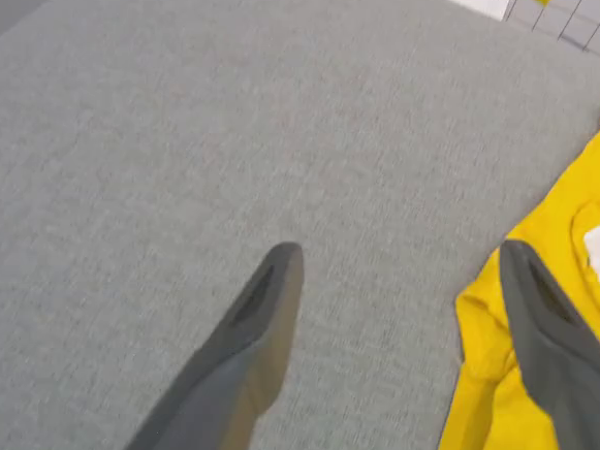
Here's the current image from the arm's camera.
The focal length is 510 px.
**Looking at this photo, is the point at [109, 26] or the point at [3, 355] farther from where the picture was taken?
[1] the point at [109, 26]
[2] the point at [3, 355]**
1

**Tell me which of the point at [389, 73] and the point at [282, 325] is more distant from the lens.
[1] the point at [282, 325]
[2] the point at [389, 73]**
2

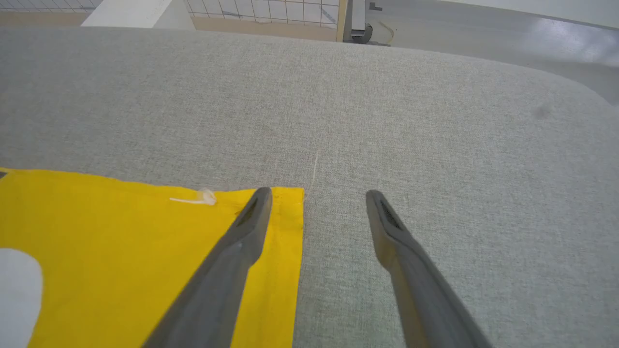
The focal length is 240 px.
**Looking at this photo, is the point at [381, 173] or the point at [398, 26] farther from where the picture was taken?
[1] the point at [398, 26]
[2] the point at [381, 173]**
1

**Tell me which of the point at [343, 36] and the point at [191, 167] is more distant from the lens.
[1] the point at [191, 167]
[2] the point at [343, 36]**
2

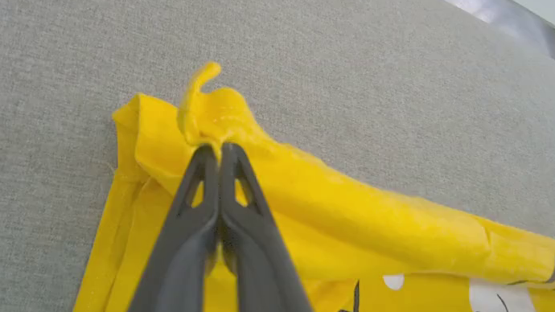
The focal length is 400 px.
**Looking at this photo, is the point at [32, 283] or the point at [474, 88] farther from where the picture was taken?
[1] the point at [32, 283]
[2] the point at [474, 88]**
2

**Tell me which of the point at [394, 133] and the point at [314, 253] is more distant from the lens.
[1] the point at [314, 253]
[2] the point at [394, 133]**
2

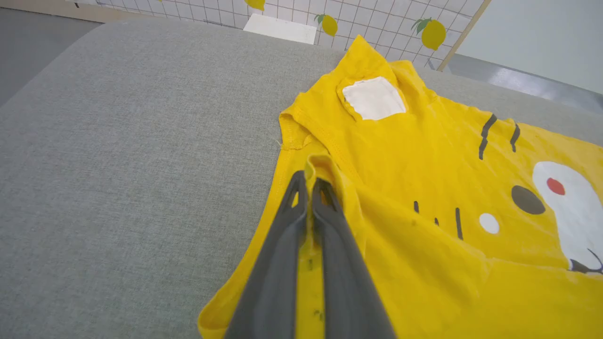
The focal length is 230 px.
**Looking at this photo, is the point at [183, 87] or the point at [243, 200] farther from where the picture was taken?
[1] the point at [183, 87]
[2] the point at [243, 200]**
1

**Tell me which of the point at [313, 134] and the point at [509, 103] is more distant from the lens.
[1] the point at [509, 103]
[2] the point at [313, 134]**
1

